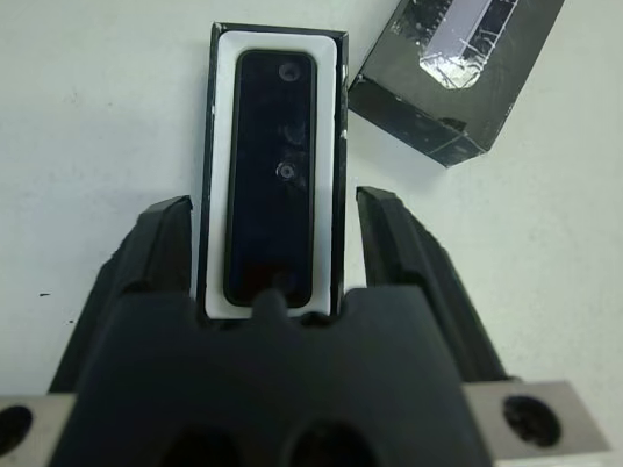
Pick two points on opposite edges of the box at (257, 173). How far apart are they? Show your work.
Physical span ≈ 4.9 cm
Edges: (203, 171), (344, 177)
Span in pixels = √((344 - 203)² + (177 - 171)²) = 141 px
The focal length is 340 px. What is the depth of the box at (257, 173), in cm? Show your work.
Depth = focal length × physical span / span in pixels = 340 × 4.9 / 141 = 11.8 cm
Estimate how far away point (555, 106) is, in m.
0.153
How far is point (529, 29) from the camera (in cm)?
12.7
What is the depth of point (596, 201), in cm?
15.1
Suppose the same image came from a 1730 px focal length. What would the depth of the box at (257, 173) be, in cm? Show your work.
Depth = focal length × physical span / span in pixels = 1730 × 4.9 / 141 = 60.1 cm
